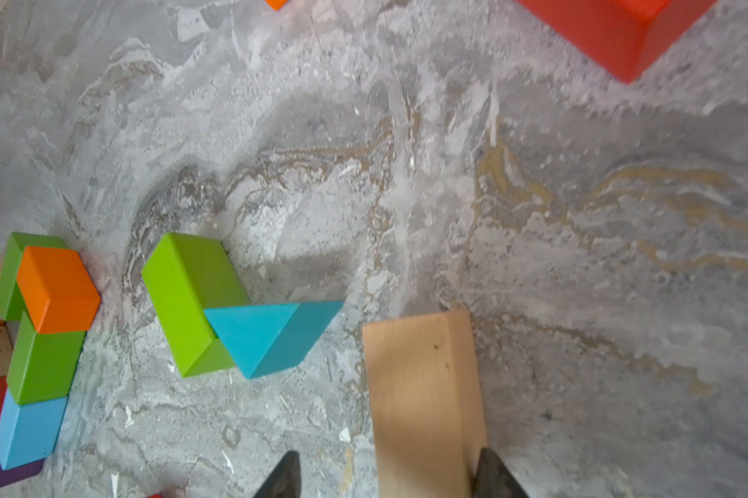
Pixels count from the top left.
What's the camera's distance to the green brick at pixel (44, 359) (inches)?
about 9.7 inches
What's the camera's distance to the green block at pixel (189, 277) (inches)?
about 6.1 inches
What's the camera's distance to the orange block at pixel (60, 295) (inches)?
about 9.2 inches
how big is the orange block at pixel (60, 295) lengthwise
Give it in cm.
about 6.7 centimeters
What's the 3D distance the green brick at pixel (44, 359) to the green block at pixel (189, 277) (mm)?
about 196 millimeters
